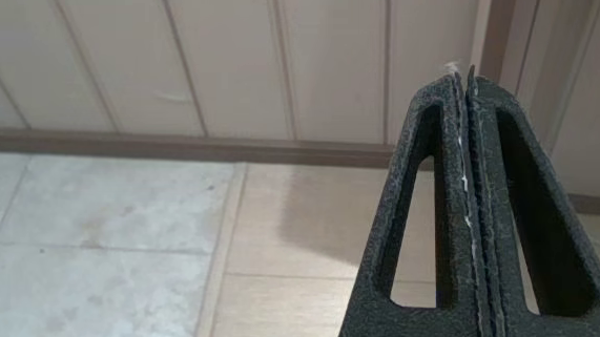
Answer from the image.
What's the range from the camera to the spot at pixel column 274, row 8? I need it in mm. Around 792 mm.
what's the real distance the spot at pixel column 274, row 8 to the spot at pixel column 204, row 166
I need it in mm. Roughly 332 mm in a straight line.
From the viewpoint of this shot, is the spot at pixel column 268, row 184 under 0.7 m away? no
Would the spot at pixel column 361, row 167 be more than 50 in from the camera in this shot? no
